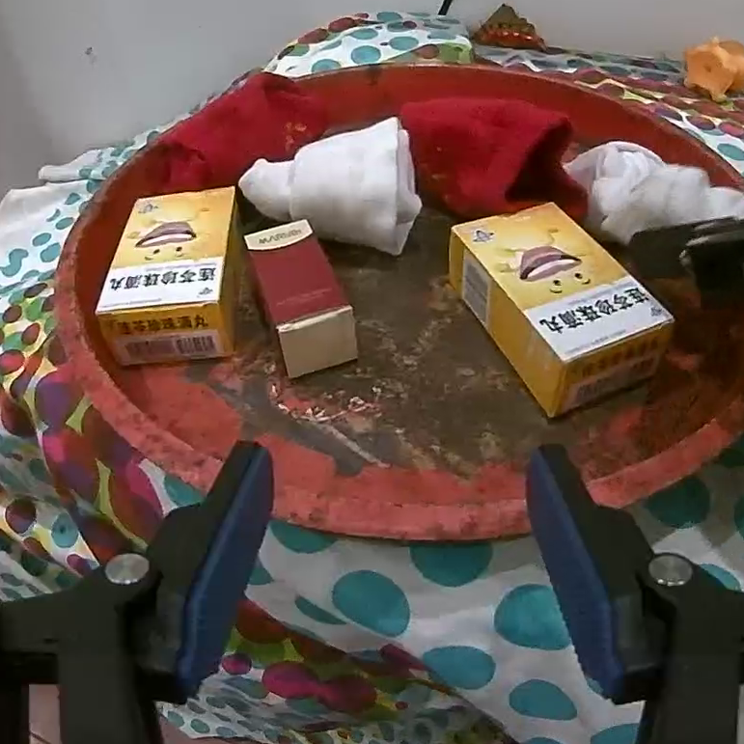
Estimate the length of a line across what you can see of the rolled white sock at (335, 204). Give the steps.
Physical size ~ 4.9 cm
Edges: (316, 140), (348, 243)
Apparent size = sqrt((348 - 316)**2 + (243 - 140)**2) = 108 px
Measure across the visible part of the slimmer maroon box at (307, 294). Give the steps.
Physical size ~ 2.9 cm
Edges: (265, 311), (339, 282)
Apparent size = sqrt((339 - 265)**2 + (311 - 282)**2) = 79 px
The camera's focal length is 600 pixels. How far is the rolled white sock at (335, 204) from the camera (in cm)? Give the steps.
Distance = focal length * physical size / apparent size = 600 * 4.9 / 108 = 27.2 cm
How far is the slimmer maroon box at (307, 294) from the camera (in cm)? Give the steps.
Distance = focal length * physical size / apparent size = 600 * 2.9 / 79 = 22.0 cm
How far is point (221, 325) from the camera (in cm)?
21.8
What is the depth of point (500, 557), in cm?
16.4
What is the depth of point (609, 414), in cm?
20.4
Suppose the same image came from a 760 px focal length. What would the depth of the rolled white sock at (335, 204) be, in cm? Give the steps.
Distance = focal length * physical size / apparent size = 760 * 4.9 / 108 = 34.5 cm
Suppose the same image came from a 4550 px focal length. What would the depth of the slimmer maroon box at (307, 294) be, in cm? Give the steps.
Distance = focal length * physical size / apparent size = 4550 * 2.9 / 79 = 167.0 cm
